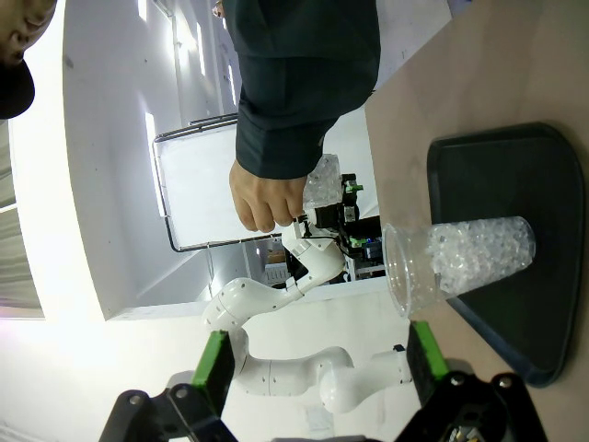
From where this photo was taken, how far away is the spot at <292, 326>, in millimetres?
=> 1900mm
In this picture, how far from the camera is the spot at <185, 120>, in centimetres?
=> 402.3cm
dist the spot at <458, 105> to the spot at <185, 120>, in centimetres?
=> 421.2cm
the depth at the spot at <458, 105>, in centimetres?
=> 37.9cm
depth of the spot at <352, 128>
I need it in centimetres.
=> 225.5cm
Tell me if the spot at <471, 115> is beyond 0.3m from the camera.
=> yes
